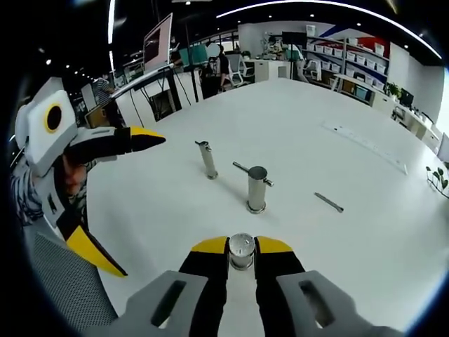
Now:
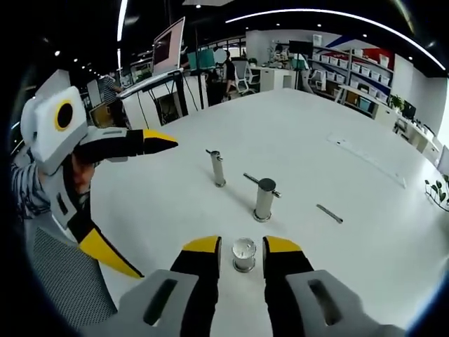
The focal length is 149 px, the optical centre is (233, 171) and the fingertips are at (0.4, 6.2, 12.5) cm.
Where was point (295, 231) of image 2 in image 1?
[291, 223]
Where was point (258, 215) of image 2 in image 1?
[252, 206]
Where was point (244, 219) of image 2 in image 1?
[237, 211]
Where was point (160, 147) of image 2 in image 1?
[148, 143]
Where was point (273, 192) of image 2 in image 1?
[264, 180]
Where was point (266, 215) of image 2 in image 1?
[260, 207]
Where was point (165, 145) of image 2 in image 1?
[154, 141]
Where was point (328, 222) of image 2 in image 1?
[327, 211]
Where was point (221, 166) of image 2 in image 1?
[211, 156]
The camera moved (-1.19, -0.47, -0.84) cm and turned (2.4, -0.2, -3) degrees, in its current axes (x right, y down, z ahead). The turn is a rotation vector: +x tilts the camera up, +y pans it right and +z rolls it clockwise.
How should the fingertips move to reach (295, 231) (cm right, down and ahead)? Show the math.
Same point in image 1: (291, 223)
Lens distortion: too large to triangulate
Depth by eye ≈ 17.7 cm
Right of the camera ≈ 8.4 cm
Down from the camera ≈ 8.0 cm
Offset = (right, down, depth) − fingertips = (8.4, 8.0, 17.7) − (0.4, 6.2, 12.5) = (8.0, 1.8, 5.2) cm
Is that point where the fingertips would close? no
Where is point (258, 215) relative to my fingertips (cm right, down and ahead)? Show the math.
Same point in image 1: (252, 206)
Lens distortion: small
Corrected for the turn = (252, 206) rotated by (-2.4, 0.2, 3) degrees = (251, 214)
Parallax in x = 251 − 258 = -7 px, too small to triangulate
Depth by eye ≈ 19.1 cm
Right of the camera ≈ 3.3 cm
Down from the camera ≈ 5.8 cm
Offset = (right, down, depth) − fingertips = (3.3, 5.8, 19.1) − (0.4, 6.2, 12.5) = (2.9, -0.4, 6.6) cm
Is that point where the fingertips would close? no
